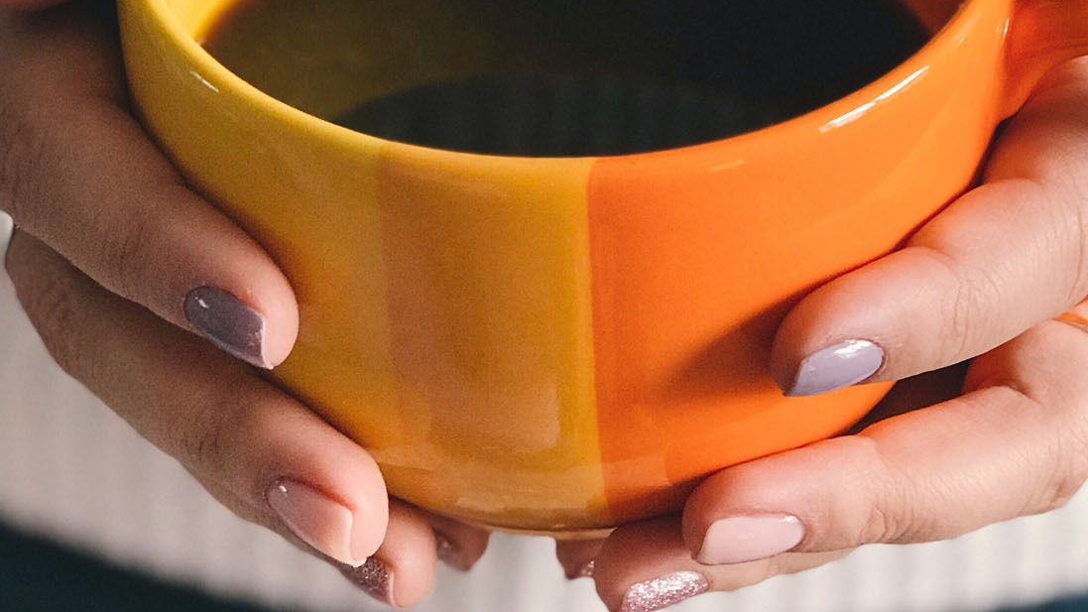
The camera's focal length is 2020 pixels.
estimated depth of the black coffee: 0.284 m.
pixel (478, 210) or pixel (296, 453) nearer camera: Pixel (478, 210).
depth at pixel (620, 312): 0.211 m.
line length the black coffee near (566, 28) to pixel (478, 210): 0.084 m.
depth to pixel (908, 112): 0.213 m.
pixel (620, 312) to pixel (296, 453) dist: 0.048 m.
